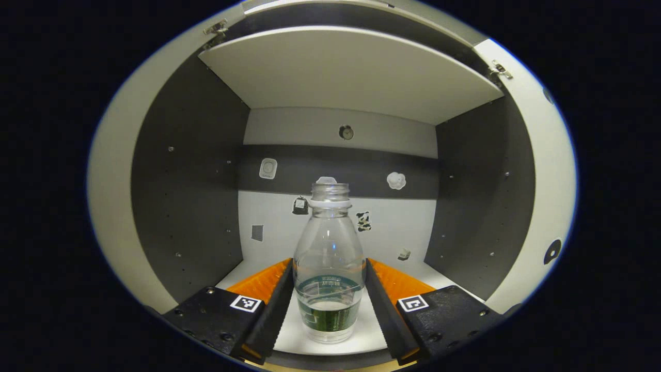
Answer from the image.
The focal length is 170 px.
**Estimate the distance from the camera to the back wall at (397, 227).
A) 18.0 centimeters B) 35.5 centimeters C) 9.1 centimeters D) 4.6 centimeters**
B) 35.5 centimeters

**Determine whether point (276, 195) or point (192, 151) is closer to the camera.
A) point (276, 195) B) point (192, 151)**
B) point (192, 151)

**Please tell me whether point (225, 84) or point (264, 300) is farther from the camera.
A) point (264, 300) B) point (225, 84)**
B) point (225, 84)

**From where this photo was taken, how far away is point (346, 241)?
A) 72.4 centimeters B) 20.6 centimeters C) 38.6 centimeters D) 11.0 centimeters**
D) 11.0 centimeters

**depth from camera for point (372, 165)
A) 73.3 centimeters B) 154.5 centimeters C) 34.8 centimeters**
C) 34.8 centimeters

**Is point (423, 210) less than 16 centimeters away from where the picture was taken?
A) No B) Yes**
A) No

